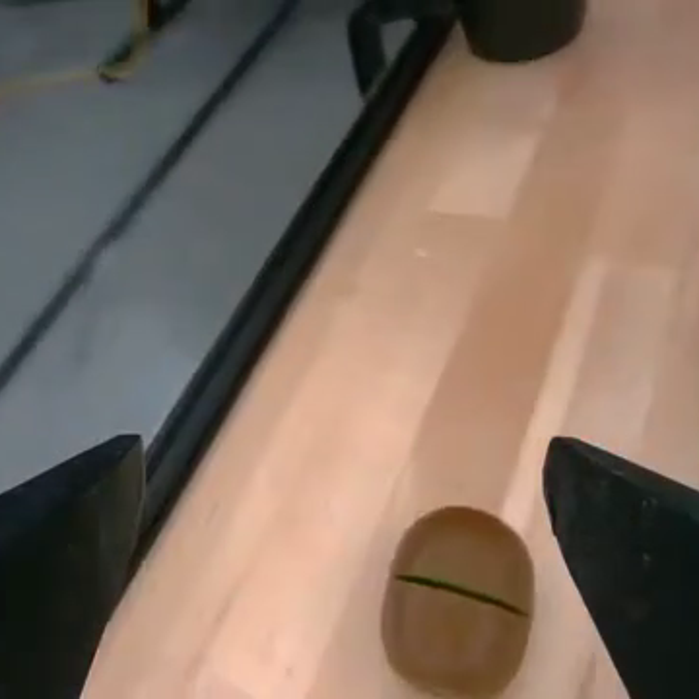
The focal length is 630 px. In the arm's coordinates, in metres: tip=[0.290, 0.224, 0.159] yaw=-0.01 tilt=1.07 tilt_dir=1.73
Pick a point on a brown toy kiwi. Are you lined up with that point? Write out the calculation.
Brown toy kiwi: pixel (455, 614)
Where the gripper would land, going straight down: (435, 657)
Offset right in the picture ~ 0.008 m
Offset up in the picture ~ 0.011 m
Picture right, in the arm's axes = (cos(yaw), sin(yaw)) = (cos(-0.01), sin(-0.01)) = (1.000, -0.010)
Picture up, in the arm's axes = (-sin(yaw), cos(yaw)) = (0.010, 1.000)
Move = offset right * picture right + offset up * picture up = 0.008 * (1.000, -0.010) + 0.011 * (0.010, 1.000) = (0.008, 0.011) m
New position = tip + move = (0.290, 0.224) + (0.008, 0.011) = (0.298, 0.235) m
Length of the move = sqrt(0.008**2 + 0.011**2) = 0.014 m
Lined up (within 0.02 m)? 0.014 < 0.02, so yes
